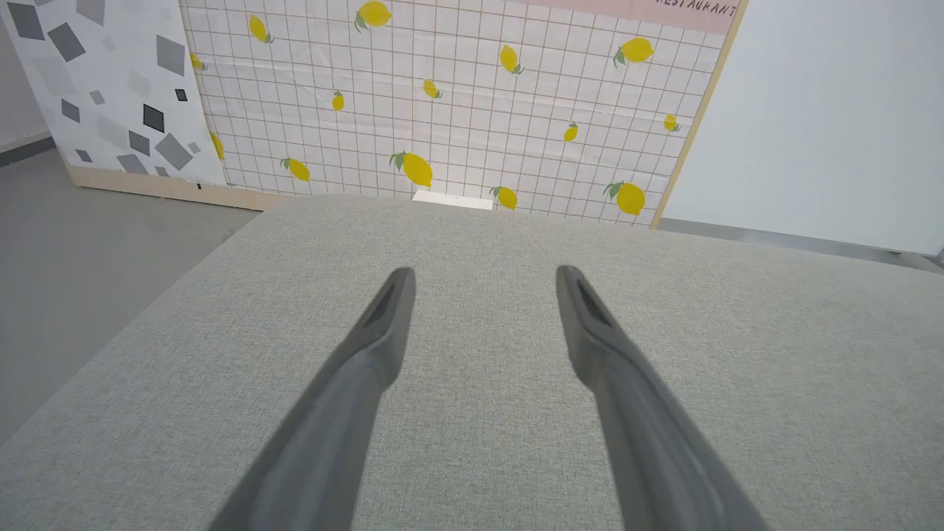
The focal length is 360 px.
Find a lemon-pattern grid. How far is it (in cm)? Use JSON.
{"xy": [516, 104], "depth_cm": 88.5}
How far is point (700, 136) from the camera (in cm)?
105.6
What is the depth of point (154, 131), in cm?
100.3
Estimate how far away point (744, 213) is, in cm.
118.5
